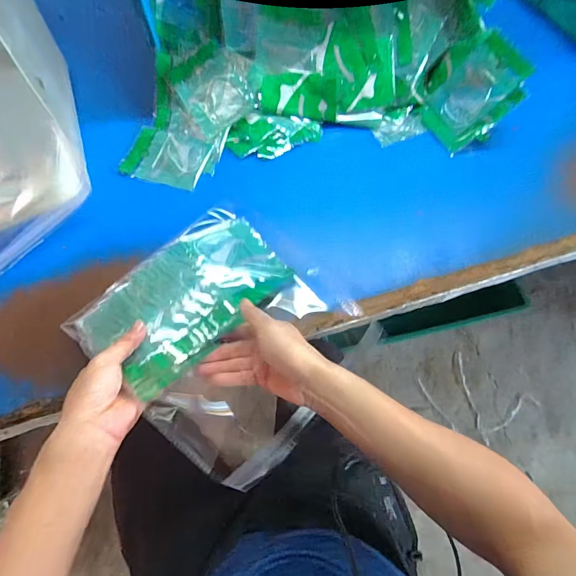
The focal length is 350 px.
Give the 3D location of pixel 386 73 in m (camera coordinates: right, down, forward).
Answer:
(0.171, -0.373, 0.610)

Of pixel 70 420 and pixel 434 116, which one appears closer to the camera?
pixel 70 420

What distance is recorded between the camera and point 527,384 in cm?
120.4

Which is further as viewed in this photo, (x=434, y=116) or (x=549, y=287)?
(x=549, y=287)

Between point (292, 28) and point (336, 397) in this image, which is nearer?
point (336, 397)

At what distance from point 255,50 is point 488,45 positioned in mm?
389

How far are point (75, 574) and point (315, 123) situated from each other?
4.235 feet

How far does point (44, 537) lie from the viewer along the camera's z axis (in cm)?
29.8

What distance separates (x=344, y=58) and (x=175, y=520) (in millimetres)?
782

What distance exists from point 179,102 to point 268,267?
0.349 m

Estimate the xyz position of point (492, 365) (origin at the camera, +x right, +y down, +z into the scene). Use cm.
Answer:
(71.5, 27.0, 122.9)

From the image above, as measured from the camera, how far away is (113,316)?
1.422ft

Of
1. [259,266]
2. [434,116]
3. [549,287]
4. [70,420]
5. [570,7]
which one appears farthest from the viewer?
[549,287]

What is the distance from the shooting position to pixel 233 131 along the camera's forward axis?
611mm

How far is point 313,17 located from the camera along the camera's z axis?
570 mm

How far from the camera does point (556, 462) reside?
42.90 inches

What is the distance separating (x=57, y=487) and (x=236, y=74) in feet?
2.031

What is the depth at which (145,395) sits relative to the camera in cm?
38.5

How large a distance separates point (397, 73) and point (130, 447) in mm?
779

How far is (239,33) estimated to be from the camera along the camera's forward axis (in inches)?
23.04

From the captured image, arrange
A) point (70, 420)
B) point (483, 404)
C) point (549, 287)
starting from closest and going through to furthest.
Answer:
point (70, 420) → point (483, 404) → point (549, 287)

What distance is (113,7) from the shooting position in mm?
781

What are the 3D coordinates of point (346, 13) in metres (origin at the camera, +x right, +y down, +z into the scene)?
(0.095, -0.446, 0.573)
